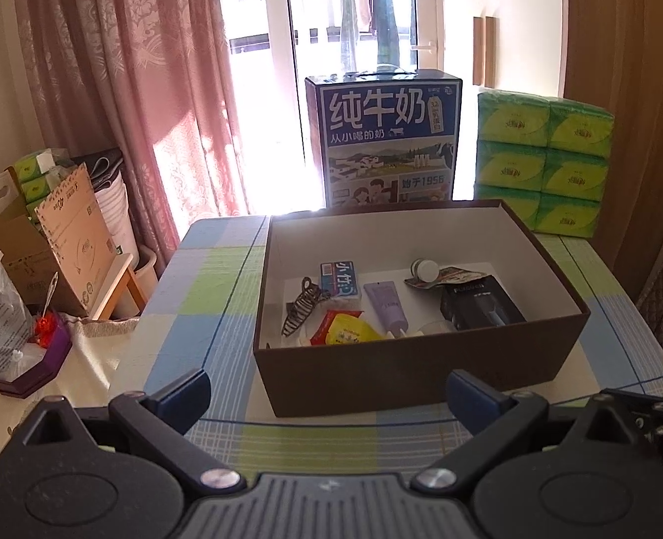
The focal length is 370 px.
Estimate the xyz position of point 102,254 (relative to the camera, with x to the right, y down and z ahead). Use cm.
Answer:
(-85.8, -6.3, 119.5)

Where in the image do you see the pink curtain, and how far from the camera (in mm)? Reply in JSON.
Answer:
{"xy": [139, 91], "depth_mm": 1249}

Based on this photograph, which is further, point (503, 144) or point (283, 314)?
point (503, 144)

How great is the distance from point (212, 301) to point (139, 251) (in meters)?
1.34

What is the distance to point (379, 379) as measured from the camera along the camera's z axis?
343mm

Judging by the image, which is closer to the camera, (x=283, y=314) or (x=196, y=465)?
(x=196, y=465)

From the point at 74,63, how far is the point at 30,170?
606mm

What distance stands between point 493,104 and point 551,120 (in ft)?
0.36

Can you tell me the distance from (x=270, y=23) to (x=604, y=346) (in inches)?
62.68

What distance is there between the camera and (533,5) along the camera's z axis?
55.4cm

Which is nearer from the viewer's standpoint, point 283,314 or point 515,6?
point 283,314

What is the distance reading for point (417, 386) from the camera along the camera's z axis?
359 millimetres

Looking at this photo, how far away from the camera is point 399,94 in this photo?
481 mm

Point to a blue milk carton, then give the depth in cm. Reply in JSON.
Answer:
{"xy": [385, 141], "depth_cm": 52.1}

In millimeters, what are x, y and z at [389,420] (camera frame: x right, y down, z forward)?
(64, 164, 376)

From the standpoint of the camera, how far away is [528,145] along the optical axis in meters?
0.55

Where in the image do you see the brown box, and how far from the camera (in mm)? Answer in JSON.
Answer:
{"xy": [411, 363], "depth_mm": 331}

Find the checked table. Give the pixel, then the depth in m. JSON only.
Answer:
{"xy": [218, 284], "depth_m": 0.578}

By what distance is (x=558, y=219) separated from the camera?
60.0cm

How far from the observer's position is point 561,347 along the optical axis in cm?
34.0

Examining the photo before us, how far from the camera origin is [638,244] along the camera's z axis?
763 mm
